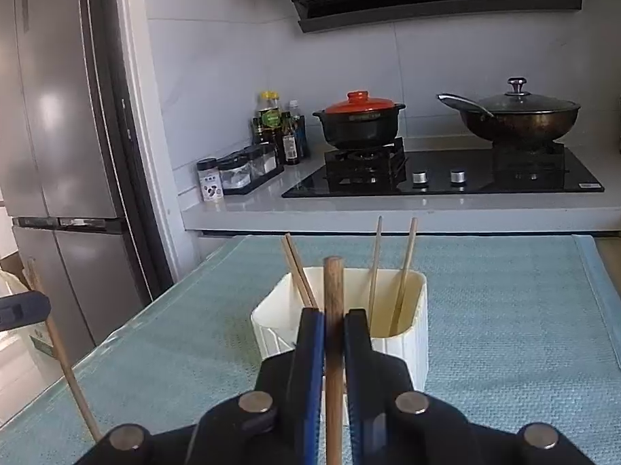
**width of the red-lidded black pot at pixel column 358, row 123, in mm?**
Probably around 203 millimetres.

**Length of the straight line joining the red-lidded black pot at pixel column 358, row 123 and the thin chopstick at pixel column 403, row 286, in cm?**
Straight line: 68.1 centimetres.

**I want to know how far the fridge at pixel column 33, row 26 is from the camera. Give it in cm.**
Somewhere near 96.4 centimetres.

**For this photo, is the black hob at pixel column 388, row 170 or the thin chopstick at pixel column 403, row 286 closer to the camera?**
Going with the thin chopstick.

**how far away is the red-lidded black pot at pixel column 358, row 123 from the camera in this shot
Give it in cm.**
That's 105.2 centimetres.

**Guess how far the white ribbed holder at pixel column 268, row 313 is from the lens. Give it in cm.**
42.8 centimetres from the camera.

